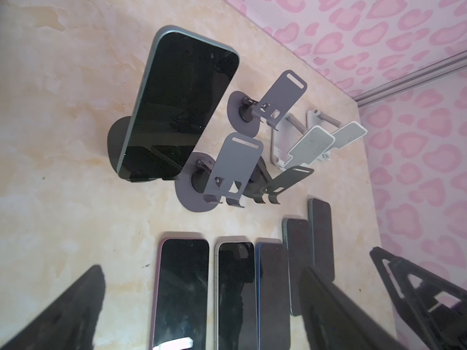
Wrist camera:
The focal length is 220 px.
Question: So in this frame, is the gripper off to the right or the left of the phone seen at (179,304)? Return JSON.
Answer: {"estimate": "right"}

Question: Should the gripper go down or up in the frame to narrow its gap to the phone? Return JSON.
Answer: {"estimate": "down"}

